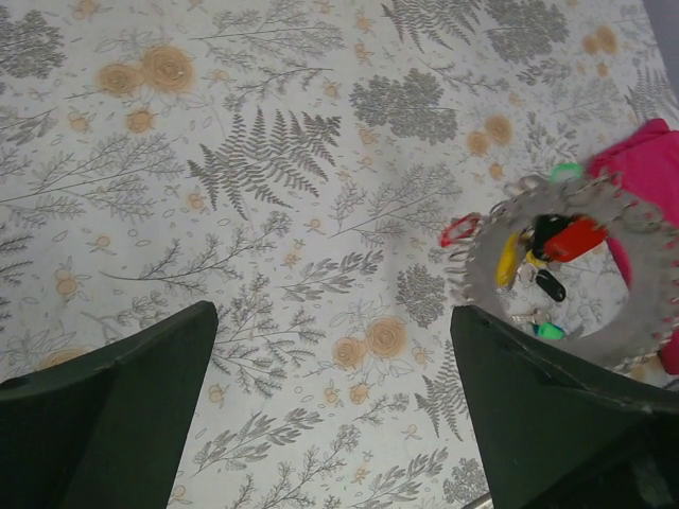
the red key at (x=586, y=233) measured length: 4.1 cm
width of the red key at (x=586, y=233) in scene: 2.2 cm
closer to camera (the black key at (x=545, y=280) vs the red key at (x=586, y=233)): The red key
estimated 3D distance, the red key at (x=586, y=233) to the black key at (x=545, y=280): 21.4 cm
